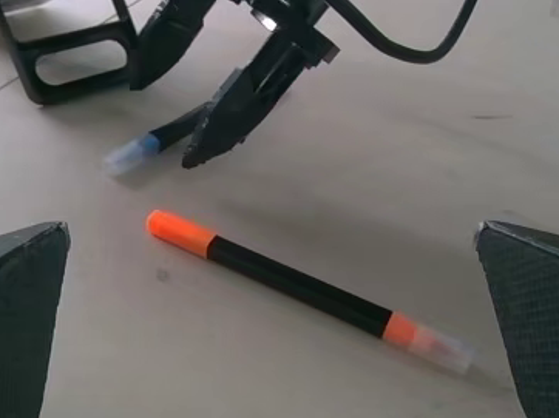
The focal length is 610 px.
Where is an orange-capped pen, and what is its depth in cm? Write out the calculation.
Location: (396, 329)
Edge pixels: (148, 216), (470, 362)
Apparent span = √((470 − 148)² + (362 − 216)²) = 354 px
Actual span ≈ 14.2 cm
Distance = focal length × actual span / apparent span = 610 × 14.2 / 354 = 24.5 cm
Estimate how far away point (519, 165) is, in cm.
33.6
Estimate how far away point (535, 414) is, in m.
0.081
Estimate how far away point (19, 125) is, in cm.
33.0
